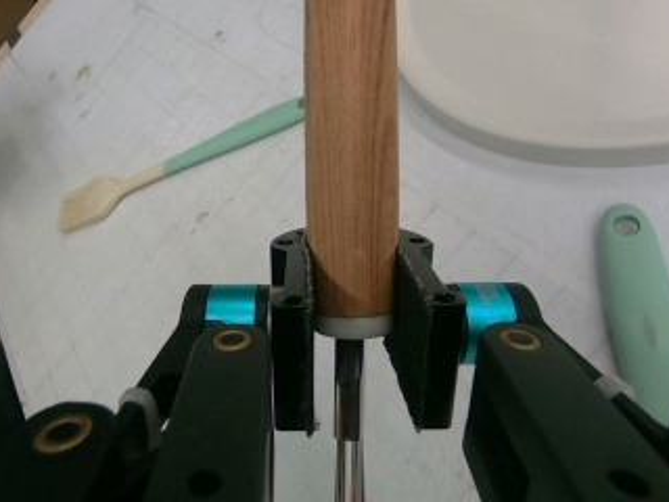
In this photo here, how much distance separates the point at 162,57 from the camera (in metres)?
0.336

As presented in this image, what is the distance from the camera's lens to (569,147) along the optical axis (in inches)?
6.78

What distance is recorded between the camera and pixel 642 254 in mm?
153

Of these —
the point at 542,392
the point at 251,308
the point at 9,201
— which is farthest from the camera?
the point at 9,201

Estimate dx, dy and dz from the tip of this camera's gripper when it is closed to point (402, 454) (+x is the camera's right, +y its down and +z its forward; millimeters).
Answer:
(24, 68, 54)

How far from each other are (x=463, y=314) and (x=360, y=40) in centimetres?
5.5

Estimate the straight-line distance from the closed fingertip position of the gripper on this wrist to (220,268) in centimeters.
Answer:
13.6

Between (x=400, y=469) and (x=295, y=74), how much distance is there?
0.212 metres

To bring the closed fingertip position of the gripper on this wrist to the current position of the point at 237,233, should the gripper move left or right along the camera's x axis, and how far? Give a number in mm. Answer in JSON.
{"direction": "left", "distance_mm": 52}

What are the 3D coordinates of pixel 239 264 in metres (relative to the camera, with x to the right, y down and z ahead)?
(-0.049, 0.007, 0.231)

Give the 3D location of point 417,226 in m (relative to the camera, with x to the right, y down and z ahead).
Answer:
(0.035, -0.010, 0.197)

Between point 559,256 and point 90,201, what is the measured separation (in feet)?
0.914

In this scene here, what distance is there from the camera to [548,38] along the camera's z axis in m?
0.190

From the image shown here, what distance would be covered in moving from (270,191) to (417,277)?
167 mm

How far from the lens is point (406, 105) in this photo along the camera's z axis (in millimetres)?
222

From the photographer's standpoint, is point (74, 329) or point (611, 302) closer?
point (611, 302)

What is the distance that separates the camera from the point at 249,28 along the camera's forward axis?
0.985ft

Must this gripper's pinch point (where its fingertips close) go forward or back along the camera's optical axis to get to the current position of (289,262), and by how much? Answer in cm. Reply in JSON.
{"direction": "back", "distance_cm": 2.1}

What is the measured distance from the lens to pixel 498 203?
186 millimetres

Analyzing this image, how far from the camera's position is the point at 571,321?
0.528 feet

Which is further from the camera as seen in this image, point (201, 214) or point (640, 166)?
point (201, 214)

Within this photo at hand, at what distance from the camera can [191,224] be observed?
0.256 m

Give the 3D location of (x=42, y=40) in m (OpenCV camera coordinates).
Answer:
(-0.306, -0.221, 0.452)

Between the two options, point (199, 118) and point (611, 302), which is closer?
point (611, 302)

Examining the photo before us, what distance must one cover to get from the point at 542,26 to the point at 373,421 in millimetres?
175

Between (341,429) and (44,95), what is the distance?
1.468ft

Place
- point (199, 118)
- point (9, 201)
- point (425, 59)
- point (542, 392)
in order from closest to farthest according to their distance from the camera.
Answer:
point (542, 392) < point (425, 59) < point (199, 118) < point (9, 201)
